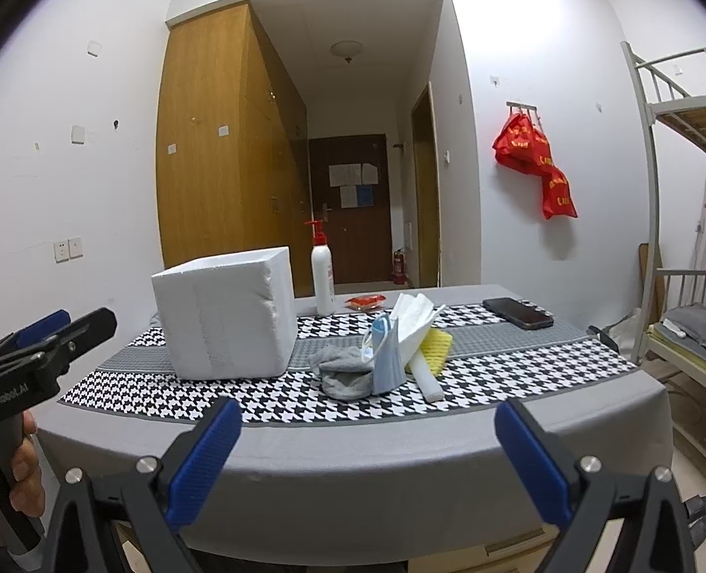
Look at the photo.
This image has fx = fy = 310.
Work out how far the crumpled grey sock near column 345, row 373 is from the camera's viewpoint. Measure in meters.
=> 0.350
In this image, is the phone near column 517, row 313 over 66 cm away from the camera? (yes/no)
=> No
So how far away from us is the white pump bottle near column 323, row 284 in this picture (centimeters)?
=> 62.9
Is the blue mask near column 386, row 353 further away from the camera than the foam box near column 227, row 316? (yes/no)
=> No
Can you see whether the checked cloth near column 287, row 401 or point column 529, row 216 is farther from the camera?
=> point column 529, row 216
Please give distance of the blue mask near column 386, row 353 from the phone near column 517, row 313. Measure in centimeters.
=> 34.8
